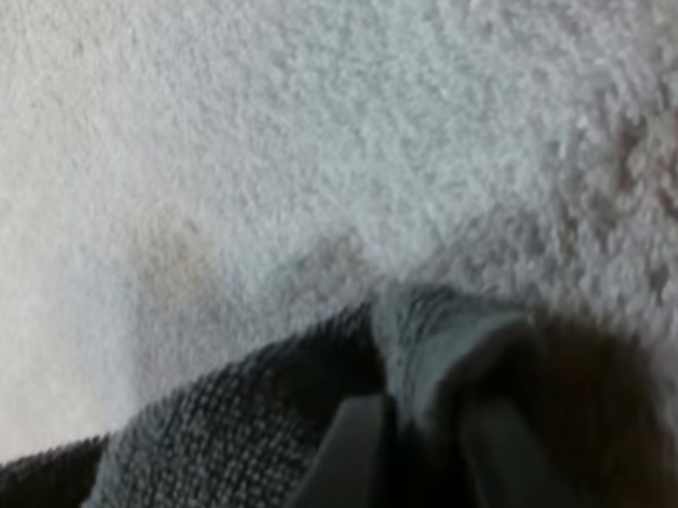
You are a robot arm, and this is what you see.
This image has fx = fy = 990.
Q1. How do point (381,169) and point (526,15) compare, which is closer to the camera?
A1. point (526,15)

Q2. What's the camera depth reading for point (105,57)?
A2. 9.9 in

Q3. Tell me the distance from the viewpoint to point (8,175).
A3. 13.6 in

Q4. What is the depth value of point (662,56)?
A4. 4.8 in

